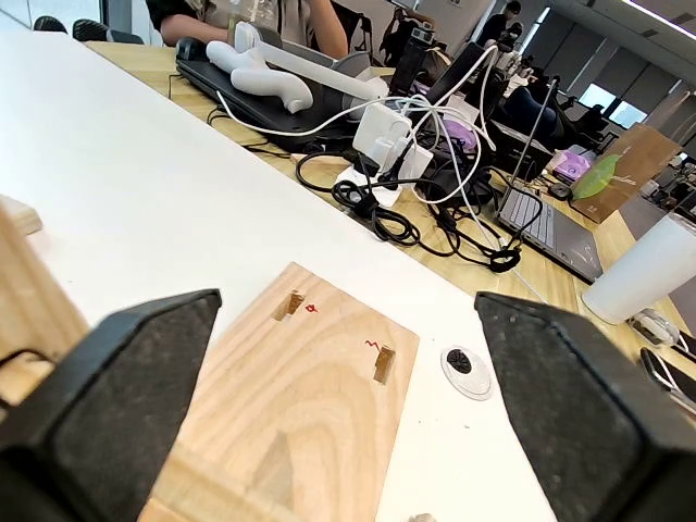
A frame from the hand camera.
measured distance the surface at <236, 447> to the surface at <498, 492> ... 180 mm
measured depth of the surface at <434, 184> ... 531 mm
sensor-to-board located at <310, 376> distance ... 199 mm
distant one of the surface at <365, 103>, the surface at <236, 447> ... the surface at <365, 103>
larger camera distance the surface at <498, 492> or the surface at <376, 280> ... the surface at <376, 280>
